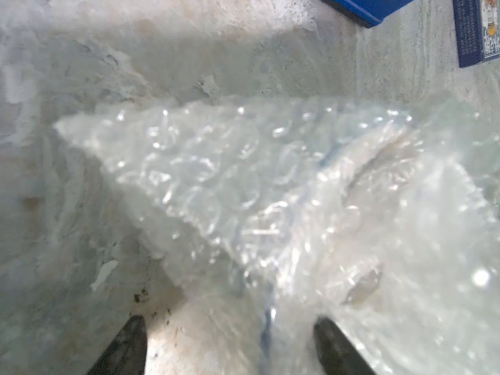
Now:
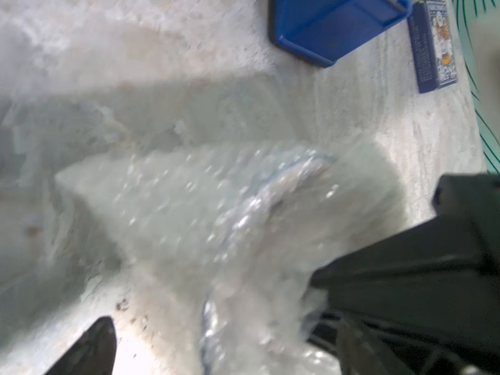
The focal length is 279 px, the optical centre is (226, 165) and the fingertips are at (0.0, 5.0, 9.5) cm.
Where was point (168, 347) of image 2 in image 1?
[193, 346]
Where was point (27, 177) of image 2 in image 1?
[23, 134]
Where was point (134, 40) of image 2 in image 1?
out of view
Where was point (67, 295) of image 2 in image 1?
[75, 284]
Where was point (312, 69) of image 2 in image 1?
[354, 28]
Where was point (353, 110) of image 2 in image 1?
[394, 80]
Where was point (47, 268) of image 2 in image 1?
[50, 249]
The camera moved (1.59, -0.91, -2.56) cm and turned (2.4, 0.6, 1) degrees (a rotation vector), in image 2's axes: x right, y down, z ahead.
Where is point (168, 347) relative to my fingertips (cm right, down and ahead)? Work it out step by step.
In image 1: (193, 346)
Lens distortion: small
Corrected for the turn = (193, 346) rotated by (-2.4, -0.6, -1) degrees = (192, 364)
Shift in x = 192 - 168 = 24 px
Pixels from centre = 192 - 226 = -34 px
Depth = (focal length · move right - pixels from centre · move ahead) / shift = (279 · 1.59 - (-34) · (-2.56)) / 24 = (443.61 - 87.04) / 24 = 356.57 / 24 = 14.9 cm
Right of the camera ≈ -3.1 cm
Down from the camera ≈ 9.1 cm
Offset = (right, down, depth) - fingertips = (-3.1, 9.1, 14.9) - (0.0, 5.0, 9.5) = (-3.1, 4.1, 5.4) cm
Would closing now pinch that exact spot? no
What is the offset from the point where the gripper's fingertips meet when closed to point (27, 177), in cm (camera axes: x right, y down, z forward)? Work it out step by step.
In image 1: (23, 134)
Lens distortion: small
Corrected for the turn = (23, 134) rotated by (-2.4, -0.6, -1) degrees = (19, 149)
Shift in y = 149 - 177 = -28 px
Pixels from centre = 149 - 165 = -16 px
Depth = (focal length · move down - pixels from centre · move ahead) / shift = (279 · (-0.91) - (-16) · (-2.56)) / (-28) = (-253.89 - 40.96) / (-28) = -294.85 / (-28) = 10.5 cm
Right of the camera = (x - centre x) · depth / focal length = (27 - 226) · 10.5 / 279 = -7.5 cm
Down from the camera = (y - centre y) · depth / focal length = (177 - 165) · 10.5 / 279 = 0.5 cm
Offset = (right, down, depth) - fingertips = (-7.5, 0.5, 10.5) - (0.0, 5.0, 9.5) = (-7.5, -4.5, 1.0) cm
Would closing now pinch that exact spot? no
